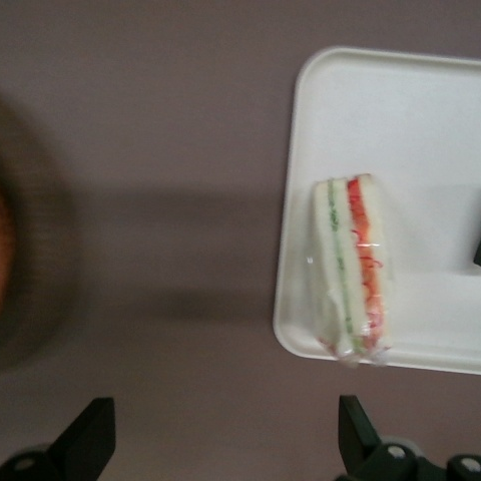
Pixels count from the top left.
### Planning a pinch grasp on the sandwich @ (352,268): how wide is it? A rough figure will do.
Close to 6cm.

